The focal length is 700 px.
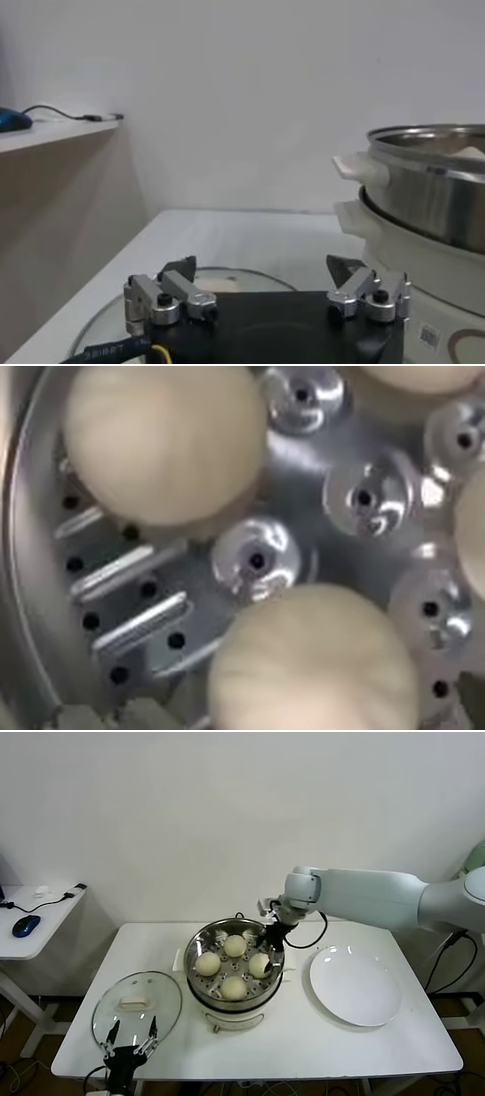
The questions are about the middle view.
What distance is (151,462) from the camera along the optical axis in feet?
0.769

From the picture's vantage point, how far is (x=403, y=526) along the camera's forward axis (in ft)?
0.911

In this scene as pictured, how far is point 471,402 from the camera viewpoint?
0.287m

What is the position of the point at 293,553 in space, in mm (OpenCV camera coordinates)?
(20, 2, 272)

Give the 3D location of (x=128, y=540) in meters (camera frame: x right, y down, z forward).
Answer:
(-0.044, -0.003, 0.277)

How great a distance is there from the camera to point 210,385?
0.241 m

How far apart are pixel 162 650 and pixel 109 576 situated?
0.116 feet

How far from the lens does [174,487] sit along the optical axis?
24.1 centimetres

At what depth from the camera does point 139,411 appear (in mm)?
232

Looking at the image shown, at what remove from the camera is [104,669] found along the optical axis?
0.266 metres

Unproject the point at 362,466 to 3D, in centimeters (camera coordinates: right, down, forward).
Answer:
(5.0, -3.4, 28.2)

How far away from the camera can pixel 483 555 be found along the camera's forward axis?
25.3 centimetres

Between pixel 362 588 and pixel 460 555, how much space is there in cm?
4.0

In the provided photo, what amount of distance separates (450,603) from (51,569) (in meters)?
0.156

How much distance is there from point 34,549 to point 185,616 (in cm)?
6.3

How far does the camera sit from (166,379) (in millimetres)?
236
